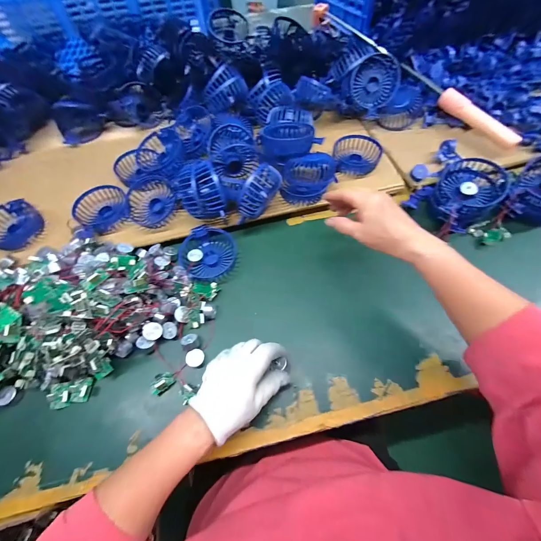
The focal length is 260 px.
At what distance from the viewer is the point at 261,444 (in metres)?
0.31

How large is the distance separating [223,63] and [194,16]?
0.67m

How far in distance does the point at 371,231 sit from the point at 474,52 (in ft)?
1.99

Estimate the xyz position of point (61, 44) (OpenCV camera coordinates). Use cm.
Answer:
(-65.7, -71.0, 81.2)

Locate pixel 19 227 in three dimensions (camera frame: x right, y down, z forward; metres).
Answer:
(-0.443, -0.076, 0.456)

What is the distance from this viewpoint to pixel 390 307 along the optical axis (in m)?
0.42

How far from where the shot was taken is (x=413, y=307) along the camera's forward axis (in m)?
0.40

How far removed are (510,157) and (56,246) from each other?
877 millimetres

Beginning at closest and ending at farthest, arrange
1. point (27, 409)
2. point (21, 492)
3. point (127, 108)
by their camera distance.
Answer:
1. point (21, 492)
2. point (27, 409)
3. point (127, 108)

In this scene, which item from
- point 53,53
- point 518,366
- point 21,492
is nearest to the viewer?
point 518,366

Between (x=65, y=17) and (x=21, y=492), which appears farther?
(x=65, y=17)

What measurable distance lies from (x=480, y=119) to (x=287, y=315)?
0.54 m

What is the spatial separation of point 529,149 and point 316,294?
1.683ft

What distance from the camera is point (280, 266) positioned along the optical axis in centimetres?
50.1

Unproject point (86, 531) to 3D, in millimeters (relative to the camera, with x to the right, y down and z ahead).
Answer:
(-164, 233, 230)

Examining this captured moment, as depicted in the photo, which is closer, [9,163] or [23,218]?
[23,218]

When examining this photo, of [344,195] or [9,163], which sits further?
[9,163]

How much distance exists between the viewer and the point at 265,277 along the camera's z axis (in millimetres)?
512

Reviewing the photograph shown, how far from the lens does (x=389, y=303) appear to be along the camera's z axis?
1.397 ft

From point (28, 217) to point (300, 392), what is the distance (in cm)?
56.2

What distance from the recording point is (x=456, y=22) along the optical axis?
587mm

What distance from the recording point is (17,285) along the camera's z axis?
35.8cm

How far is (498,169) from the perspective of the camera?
1.338ft
